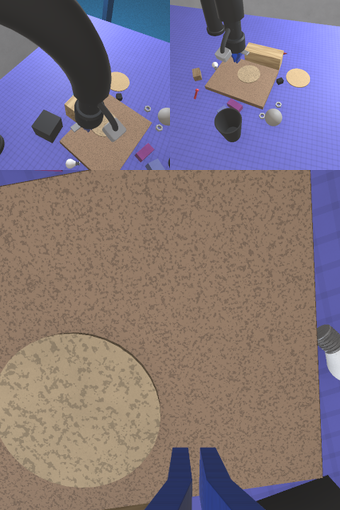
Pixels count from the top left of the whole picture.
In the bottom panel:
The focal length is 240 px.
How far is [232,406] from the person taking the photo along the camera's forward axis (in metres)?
0.134

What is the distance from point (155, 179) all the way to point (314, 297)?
95 mm

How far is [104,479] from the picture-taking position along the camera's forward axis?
13.7 cm

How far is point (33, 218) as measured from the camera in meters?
0.115

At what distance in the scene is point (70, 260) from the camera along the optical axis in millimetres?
119

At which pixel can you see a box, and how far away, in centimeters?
[138,284], 12.1 centimeters

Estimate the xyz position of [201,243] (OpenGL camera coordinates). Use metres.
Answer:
(0.015, 0.046, -0.118)

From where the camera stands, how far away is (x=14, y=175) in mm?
130

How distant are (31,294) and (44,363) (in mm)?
35

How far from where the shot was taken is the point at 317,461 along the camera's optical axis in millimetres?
141

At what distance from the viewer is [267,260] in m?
0.120

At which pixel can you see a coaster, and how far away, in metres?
[77, 410], 0.129 metres

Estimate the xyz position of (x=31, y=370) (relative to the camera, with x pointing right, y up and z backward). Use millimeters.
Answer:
(-71, -15, -124)

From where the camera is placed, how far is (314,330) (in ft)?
0.417

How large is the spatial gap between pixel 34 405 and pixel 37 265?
0.072 m
